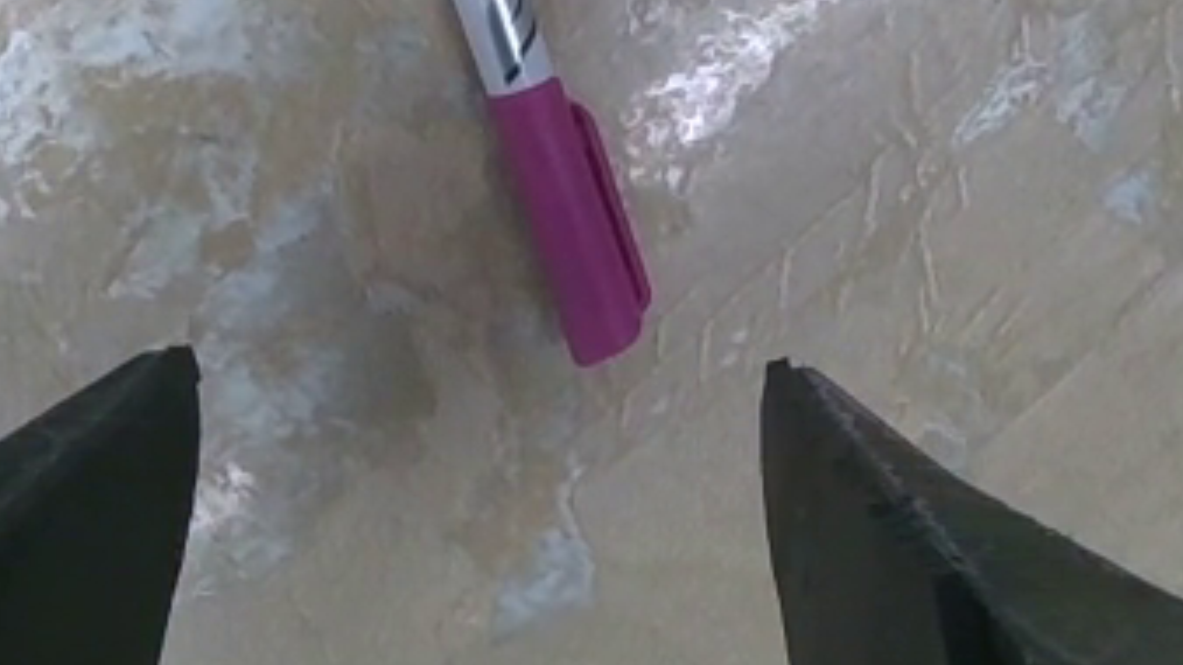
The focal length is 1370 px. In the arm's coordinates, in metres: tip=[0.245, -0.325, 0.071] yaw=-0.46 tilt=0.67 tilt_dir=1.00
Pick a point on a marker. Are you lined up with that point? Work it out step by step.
Marker: pixel (551, 145)
Going straight down, the gripper lands at: (461, 256)
Gap right in the image ≈ 0.012 m
Gap up in the image ≈ 0.018 m
Image right, in the arm's axes = (cos(yaw), sin(yaw)) = (cos(-0.46), sin(-0.46)) = (0.896, -0.444)
Image up, in the arm's axes = (-sin(yaw), cos(yaw)) = (0.444, 0.896)
Move = gap right * image right + gap up * image up = 0.012 * (0.896, -0.444) + 0.018 * (0.444, 0.896) = (0.019, 0.011) m
Goal = tip + move = (0.245, -0.325) + (0.019, 0.011) = (0.264, -0.314) m
Distance to move = sqrt(0.019^2 + 0.011^2) = 0.022 m
Lined up (within 0.02 m)? 0.022 >= 0.02, so no
